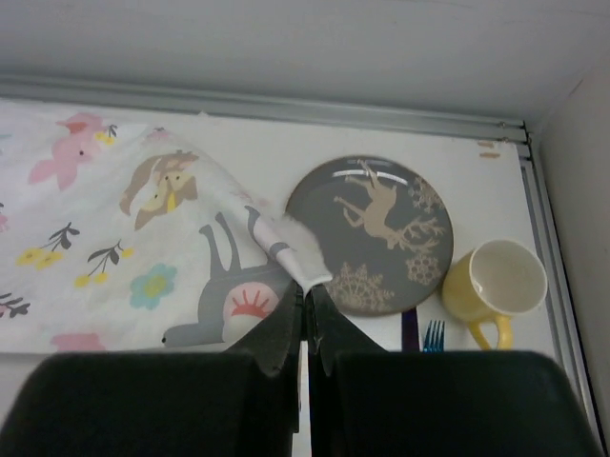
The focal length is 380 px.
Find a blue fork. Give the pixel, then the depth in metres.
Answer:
(434, 335), 0.437 metres

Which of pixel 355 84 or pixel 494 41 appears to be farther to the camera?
pixel 355 84

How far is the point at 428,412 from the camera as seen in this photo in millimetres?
31

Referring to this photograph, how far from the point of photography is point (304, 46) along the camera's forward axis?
500mm

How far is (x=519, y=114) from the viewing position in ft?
1.94

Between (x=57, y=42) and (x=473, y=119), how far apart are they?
611 millimetres

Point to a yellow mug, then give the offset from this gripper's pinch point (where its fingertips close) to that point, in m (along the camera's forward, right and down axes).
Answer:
[496, 282], offset (0.259, 0.206, 0.033)

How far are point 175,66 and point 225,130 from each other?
4.88 inches

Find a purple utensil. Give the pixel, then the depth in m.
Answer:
(411, 328), 0.439 m

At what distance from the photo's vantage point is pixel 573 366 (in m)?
0.45

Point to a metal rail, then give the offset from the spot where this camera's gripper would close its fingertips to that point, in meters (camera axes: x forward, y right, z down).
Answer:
(286,107), offset (0.407, -0.033, -0.208)

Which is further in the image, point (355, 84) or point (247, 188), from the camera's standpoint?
point (355, 84)

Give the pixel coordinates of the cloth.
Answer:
(124,237)

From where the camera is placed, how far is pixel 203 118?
0.53m

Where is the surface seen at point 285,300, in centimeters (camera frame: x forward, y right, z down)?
(12.1, -0.8, 2.2)

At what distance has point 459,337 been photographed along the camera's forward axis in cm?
44.0

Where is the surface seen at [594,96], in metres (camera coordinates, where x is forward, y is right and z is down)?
(0.503, 0.387, -0.183)

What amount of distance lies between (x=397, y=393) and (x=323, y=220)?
1.445 ft

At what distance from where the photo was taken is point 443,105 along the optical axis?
582 mm

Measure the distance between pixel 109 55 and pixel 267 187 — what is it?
11.70 inches

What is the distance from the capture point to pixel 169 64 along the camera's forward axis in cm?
53.4
